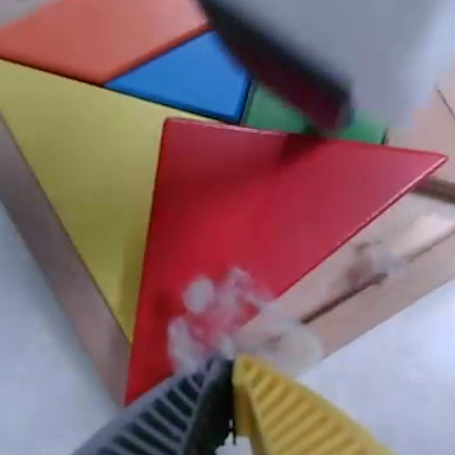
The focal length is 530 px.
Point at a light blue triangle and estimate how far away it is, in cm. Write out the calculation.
Location: (195, 77)
Opposite edges: (172, 106), (189, 40)
Span in the image = √((189 - 172)² + (106 - 40)²) = 68 px
Physical span ≈ 1.7 cm
Distance from the camera = focal length · physical span / span in the image = 530 · 1.7 / 68 = 13.2 cm
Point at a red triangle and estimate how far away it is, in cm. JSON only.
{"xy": [260, 201], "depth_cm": 12.0}
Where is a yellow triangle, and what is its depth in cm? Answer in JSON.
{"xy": [88, 138], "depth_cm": 13.0}
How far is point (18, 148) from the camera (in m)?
0.130
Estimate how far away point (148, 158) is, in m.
0.131
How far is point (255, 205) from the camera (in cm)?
12.0
